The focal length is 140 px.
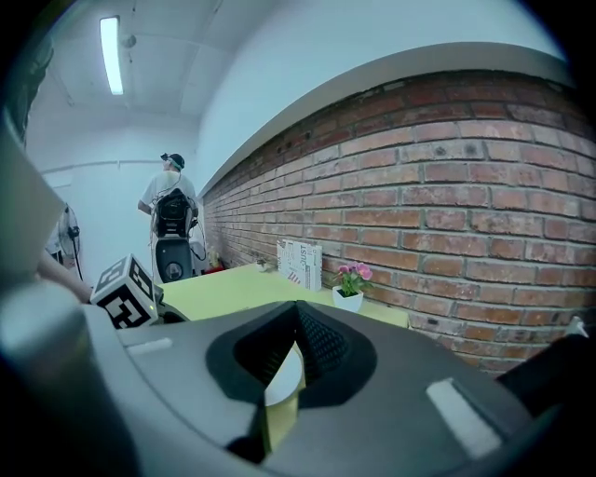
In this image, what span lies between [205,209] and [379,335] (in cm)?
261.4

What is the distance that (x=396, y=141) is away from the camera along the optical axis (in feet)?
1.02

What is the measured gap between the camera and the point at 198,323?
6.2 centimetres

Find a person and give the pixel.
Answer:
(170, 180)

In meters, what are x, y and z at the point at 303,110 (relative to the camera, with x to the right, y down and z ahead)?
(0.014, -0.461, 0.419)

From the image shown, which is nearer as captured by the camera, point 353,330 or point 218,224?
point 353,330

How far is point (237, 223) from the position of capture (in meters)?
1.08

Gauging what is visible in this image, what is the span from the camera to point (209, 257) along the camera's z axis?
55.27 inches

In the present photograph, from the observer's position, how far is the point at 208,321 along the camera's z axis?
0.07m

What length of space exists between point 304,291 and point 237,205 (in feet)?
2.91

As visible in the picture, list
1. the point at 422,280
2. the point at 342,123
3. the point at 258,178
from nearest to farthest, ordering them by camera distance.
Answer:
the point at 422,280, the point at 342,123, the point at 258,178

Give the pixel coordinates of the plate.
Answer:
(285, 377)

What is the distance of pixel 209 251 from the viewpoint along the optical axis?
1414mm

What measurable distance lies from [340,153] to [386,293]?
48.4cm

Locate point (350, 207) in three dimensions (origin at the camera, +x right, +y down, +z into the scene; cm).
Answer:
(16.8, -9.2, 44.2)

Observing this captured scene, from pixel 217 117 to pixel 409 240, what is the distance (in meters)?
1.74

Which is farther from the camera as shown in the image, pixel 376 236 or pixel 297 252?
pixel 297 252

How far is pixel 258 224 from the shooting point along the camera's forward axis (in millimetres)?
857

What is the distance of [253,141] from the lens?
2.048 feet
